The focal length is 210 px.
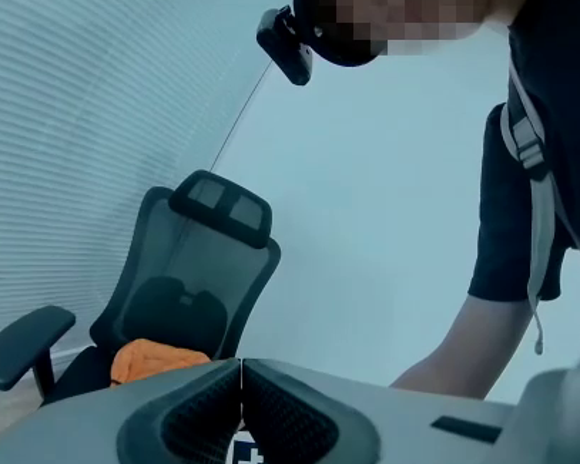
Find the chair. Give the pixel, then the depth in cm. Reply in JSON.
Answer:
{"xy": [197, 268], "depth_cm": 65.3}

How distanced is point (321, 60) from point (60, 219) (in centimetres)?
132.8

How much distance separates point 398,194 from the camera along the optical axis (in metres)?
0.88

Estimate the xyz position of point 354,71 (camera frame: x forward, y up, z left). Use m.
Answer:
(0.984, 0.806, -0.355)

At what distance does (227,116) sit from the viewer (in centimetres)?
81.0

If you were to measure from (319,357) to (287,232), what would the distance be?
1.841 feet

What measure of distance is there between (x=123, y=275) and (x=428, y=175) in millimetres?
1200

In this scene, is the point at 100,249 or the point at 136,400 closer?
the point at 136,400

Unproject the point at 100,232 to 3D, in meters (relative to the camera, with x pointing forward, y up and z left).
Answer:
(0.539, 0.011, 0.620)

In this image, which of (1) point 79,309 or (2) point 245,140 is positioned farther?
(2) point 245,140

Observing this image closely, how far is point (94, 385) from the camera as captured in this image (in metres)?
0.32

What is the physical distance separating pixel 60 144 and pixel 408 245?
3.892ft

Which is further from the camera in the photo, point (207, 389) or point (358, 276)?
point (358, 276)

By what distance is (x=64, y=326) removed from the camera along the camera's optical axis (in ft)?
0.85

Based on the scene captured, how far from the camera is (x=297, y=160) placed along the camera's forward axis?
3.135 feet

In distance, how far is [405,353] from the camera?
30.67 inches

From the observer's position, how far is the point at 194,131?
711 millimetres

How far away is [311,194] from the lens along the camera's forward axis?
0.94 meters
